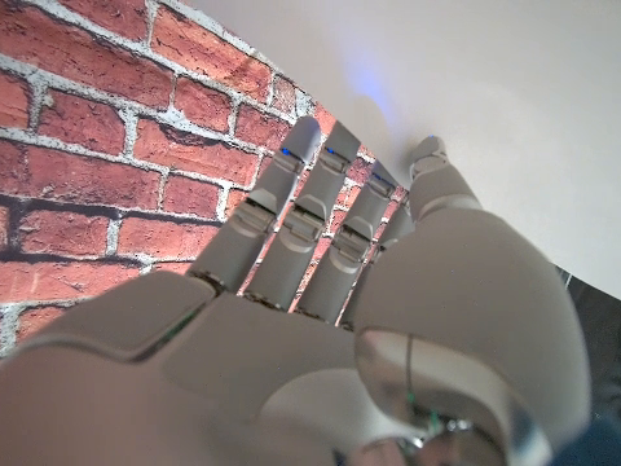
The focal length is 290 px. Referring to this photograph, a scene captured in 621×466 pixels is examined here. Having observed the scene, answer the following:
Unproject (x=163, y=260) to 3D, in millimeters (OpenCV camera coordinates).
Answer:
(-239, 44, 519)

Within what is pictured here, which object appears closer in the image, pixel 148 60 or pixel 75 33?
pixel 75 33

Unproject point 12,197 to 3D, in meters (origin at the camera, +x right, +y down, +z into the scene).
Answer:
(-0.350, -0.038, 0.397)

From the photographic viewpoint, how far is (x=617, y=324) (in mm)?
748

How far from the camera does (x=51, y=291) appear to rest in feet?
1.469

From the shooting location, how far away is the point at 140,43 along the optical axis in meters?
0.432

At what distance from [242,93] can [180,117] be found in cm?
10.7

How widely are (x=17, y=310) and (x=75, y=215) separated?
0.136 m

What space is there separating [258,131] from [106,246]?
11.39 inches

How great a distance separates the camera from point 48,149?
0.403m

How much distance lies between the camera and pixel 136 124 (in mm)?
448

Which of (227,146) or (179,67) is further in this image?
(227,146)

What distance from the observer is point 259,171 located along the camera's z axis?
57.2 centimetres

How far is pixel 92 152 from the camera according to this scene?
0.429m

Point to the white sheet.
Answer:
(550, 143)

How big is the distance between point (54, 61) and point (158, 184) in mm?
164

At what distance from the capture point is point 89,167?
1.414 feet
